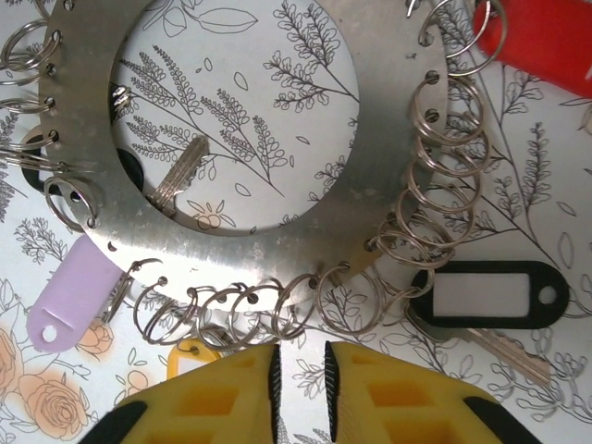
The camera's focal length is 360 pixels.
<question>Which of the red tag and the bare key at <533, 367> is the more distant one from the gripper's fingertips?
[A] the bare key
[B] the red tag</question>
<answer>[B]</answer>
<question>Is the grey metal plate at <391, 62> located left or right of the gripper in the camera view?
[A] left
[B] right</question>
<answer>[B]</answer>
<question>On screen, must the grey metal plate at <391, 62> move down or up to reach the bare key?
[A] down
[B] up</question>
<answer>[A]</answer>
